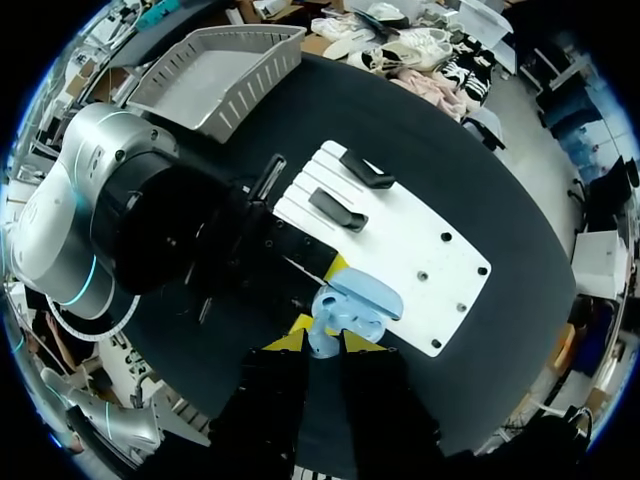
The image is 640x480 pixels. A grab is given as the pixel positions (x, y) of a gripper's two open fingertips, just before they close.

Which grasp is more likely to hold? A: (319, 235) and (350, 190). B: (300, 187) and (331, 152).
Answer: A

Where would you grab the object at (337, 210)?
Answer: [[326, 227], [347, 199]]

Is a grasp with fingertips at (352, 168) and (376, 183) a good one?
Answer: No

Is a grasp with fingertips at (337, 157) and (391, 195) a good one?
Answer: Yes

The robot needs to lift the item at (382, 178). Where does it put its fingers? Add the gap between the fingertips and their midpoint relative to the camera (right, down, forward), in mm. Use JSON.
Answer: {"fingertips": [[354, 188], [374, 163]], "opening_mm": 43, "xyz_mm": [49, -92, 242]}

